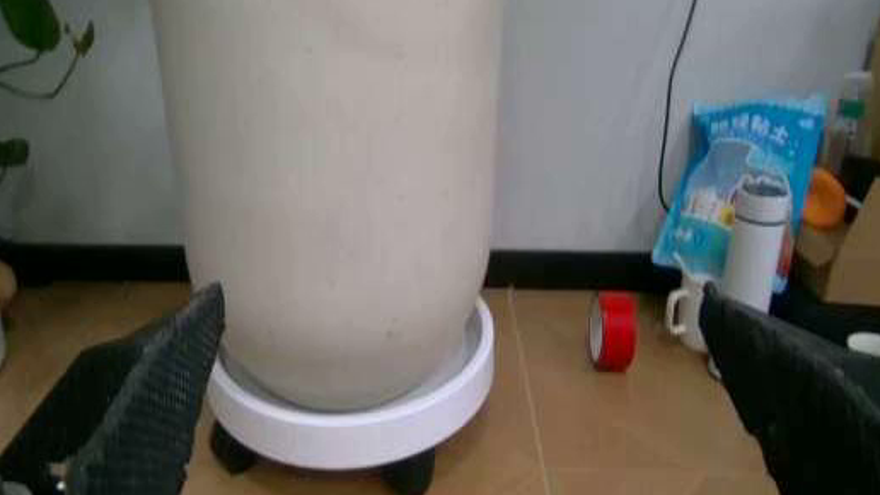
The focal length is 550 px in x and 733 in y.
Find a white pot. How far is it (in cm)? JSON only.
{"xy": [330, 9], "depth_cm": 46.9}
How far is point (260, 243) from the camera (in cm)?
53.8
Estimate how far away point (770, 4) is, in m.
0.93
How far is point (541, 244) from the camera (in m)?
1.07
